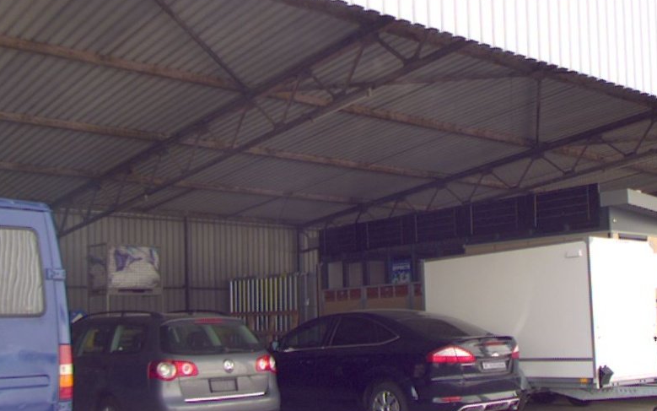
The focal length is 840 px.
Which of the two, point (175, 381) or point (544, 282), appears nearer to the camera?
point (175, 381)

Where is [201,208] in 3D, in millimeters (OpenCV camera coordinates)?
(-3369, 97, 22168)

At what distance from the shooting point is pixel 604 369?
420 inches

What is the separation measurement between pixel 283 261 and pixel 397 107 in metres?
9.61

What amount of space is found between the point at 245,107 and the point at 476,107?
4707 mm

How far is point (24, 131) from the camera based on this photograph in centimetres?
1479

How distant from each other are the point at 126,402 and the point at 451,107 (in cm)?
929

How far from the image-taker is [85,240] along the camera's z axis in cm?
2039

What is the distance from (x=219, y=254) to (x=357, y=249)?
16.6 feet

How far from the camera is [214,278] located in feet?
74.1

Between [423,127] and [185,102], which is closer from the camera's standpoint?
[185,102]

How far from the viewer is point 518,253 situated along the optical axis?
11.9 meters

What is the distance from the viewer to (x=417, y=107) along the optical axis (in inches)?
614

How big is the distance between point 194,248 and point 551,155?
940 cm

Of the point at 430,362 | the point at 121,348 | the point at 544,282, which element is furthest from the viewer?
the point at 544,282

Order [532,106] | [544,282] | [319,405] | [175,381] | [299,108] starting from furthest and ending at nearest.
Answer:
1. [532,106]
2. [299,108]
3. [544,282]
4. [319,405]
5. [175,381]

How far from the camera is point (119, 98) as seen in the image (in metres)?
13.7

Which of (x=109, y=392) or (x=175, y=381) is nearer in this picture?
(x=175, y=381)

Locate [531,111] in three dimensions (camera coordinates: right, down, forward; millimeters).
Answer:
(3930, -1730, 16448)

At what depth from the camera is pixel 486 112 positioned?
16204 mm

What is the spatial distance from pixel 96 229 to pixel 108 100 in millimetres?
7530

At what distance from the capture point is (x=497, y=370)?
978 centimetres

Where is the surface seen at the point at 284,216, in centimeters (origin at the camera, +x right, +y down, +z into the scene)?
(-126, 31, 2413)
